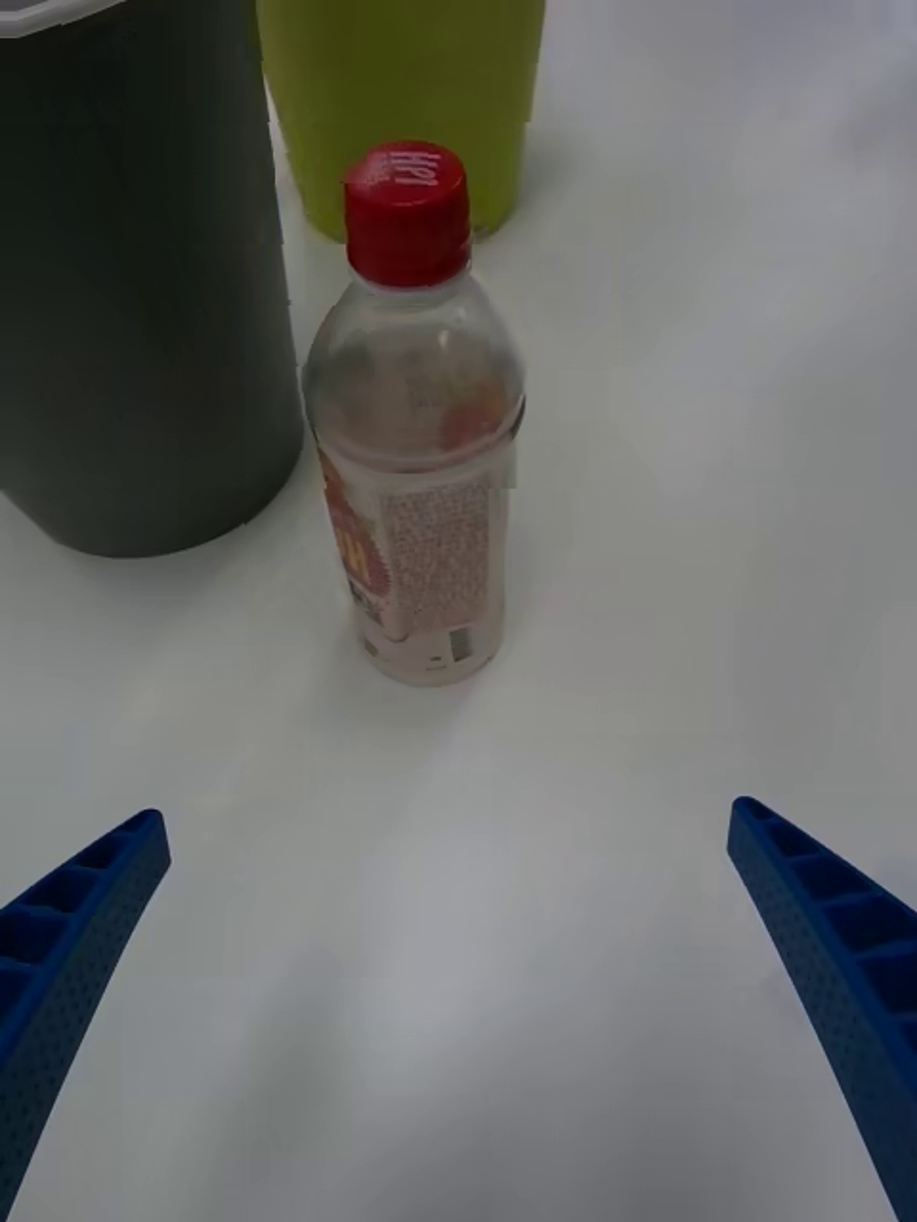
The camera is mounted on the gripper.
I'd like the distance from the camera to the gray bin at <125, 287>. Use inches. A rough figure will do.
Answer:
I'd say 10 inches.
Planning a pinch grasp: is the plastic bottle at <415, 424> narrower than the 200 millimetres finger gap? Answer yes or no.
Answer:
yes
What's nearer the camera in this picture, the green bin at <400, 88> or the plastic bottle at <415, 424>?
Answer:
The plastic bottle sits closer.
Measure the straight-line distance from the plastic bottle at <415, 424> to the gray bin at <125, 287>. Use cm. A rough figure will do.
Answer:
I'd say 13 centimetres.
